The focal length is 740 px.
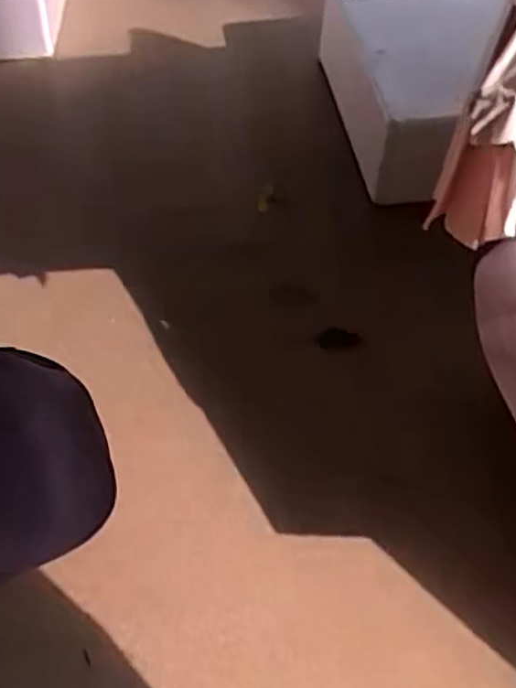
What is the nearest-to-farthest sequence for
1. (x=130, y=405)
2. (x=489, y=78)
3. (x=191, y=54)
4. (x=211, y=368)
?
(x=489, y=78) < (x=130, y=405) < (x=211, y=368) < (x=191, y=54)

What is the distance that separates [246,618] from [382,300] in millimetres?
394

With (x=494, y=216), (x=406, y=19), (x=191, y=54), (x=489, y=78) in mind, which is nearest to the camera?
(x=489, y=78)

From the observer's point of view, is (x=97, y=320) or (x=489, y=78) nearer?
(x=489, y=78)

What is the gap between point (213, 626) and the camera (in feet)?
2.208

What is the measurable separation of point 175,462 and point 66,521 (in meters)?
0.398

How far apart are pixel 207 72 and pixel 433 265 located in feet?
2.236

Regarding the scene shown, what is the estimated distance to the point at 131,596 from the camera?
684mm

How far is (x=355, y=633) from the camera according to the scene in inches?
26.53

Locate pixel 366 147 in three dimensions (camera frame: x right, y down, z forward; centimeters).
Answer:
(17.2, -32.1, 123.0)

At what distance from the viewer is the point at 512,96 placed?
1.485 feet

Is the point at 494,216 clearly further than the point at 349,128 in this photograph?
No

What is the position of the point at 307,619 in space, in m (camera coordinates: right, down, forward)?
(0.043, 0.250, 0.679)

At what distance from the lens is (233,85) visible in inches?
53.45

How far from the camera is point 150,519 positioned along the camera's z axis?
741 mm

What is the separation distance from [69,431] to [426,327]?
550 millimetres

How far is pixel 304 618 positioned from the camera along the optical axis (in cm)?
68.0

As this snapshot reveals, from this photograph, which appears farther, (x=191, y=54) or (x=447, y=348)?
(x=191, y=54)

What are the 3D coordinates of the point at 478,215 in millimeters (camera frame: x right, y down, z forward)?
(148, -88, 523)

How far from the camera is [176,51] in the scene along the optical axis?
132.5cm

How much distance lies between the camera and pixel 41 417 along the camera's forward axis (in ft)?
1.262

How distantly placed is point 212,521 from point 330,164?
2.662ft

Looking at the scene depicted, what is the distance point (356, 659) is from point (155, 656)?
17.6cm
